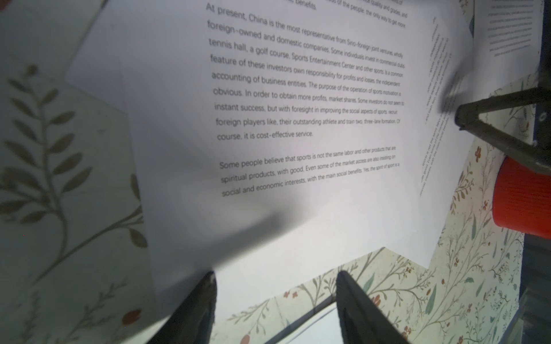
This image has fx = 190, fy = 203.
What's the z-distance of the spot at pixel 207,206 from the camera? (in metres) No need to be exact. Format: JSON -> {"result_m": 0.09}
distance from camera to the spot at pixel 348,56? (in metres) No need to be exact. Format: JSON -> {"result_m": 0.12}
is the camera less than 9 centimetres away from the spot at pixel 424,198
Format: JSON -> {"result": false}
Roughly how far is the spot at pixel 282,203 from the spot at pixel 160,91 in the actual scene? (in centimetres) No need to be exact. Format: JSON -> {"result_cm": 8}
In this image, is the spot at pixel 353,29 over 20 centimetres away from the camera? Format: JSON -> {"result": false}
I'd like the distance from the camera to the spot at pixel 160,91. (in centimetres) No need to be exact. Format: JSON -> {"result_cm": 8}
